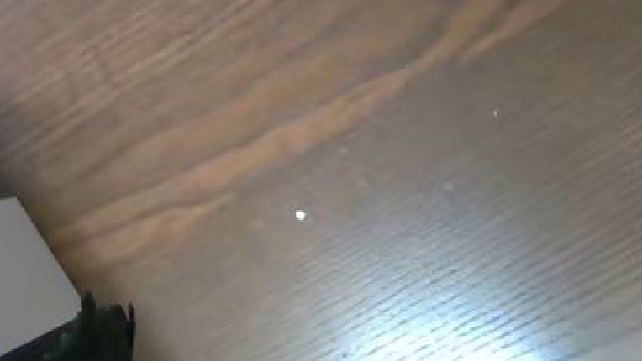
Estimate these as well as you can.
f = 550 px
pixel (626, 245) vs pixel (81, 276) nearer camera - pixel (626, 245)
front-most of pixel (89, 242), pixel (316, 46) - pixel (316, 46)
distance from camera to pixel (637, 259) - 257 mm
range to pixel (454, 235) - 278 mm
